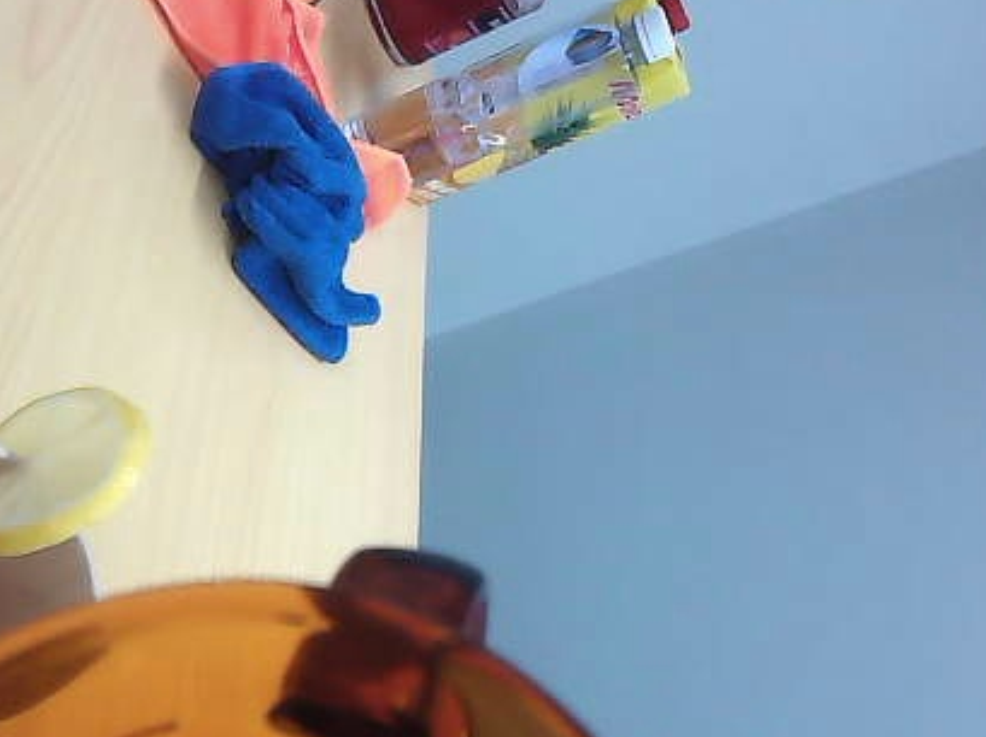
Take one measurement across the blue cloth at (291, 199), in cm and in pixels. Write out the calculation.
Real size: about 17.3 cm
Edges: (248, 64), (342, 355)
Apparent size = sqrt((342 - 248)^2 + (355 - 64)^2) = 306 px
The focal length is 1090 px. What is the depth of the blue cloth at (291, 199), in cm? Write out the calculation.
Distance from the camera = focal length * real size / apparent size = 1090 * 17.3 / 306 = 61.6 cm
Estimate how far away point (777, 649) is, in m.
1.751
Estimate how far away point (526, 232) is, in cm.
235.2
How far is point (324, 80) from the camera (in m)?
0.779
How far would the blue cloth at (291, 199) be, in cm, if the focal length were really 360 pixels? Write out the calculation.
Distance from the camera = focal length * real size / apparent size = 360 * 17.3 / 306 = 20.4 cm
